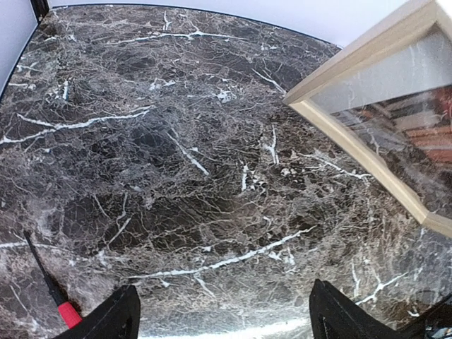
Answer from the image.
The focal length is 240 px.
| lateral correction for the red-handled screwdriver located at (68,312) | 185 millimeters to the left |
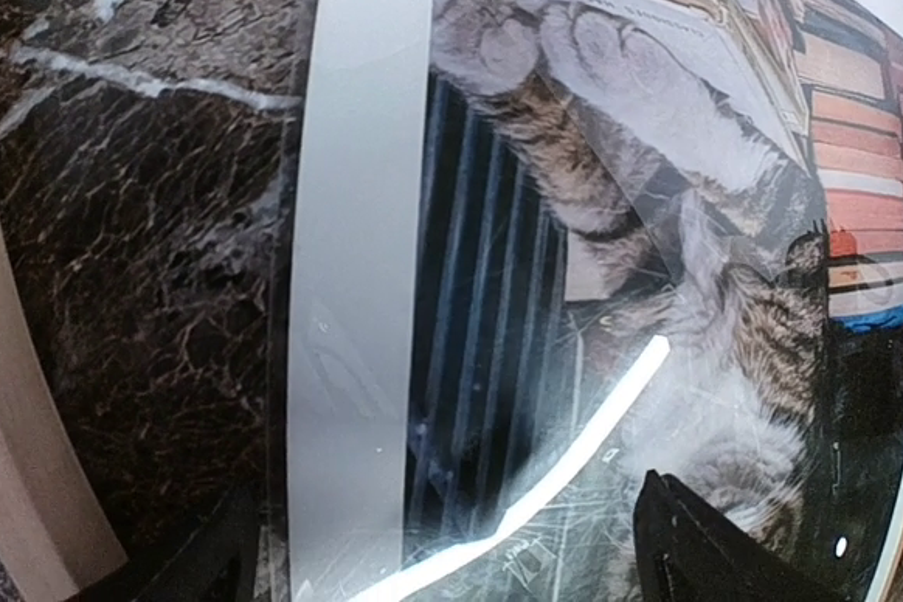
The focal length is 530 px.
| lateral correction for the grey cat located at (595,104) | 36 millimeters to the right |
